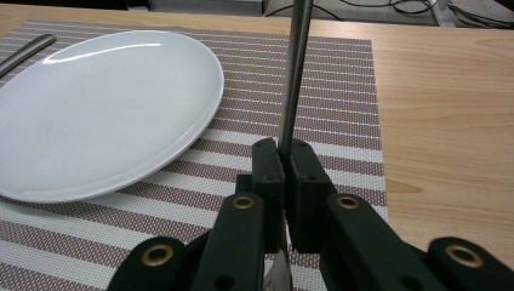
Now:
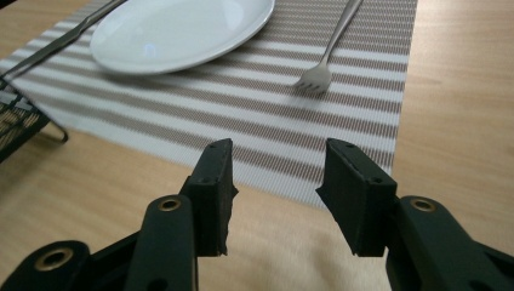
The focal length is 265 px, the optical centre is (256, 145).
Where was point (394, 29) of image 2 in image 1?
[358, 111]
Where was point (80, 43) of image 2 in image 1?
out of view
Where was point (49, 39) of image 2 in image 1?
out of view
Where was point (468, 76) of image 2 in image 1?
[445, 178]
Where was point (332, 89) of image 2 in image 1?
hidden
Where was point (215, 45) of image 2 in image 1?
[153, 139]
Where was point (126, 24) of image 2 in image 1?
[25, 104]
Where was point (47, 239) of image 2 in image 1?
out of view
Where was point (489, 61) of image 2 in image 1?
[458, 155]
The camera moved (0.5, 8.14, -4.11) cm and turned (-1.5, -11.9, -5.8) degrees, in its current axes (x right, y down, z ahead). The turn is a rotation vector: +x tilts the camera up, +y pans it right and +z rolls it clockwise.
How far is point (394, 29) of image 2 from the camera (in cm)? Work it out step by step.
In image 1: (358, 111)
Lens distortion: small
With the camera's turn undone = (358, 111) rotated by (1.5, 11.9, 5.8) degrees = (432, 114)
Shift in y = 114 - 29 = 85 px
Pixels from centre = 114 - 145 = -31 px
Depth = (focal length * move down - pixels from centre * move ahead) / shift = (265 * 8.14 - (-31) * (-4.11)) / 85 = (2157.1 - 127.41) / 85 = 2029.69 / 85 = 23.9 cm
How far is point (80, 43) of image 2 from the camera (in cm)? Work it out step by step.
In image 1: out of view, so can't triangulate
Depth ≈ 31.9 cm
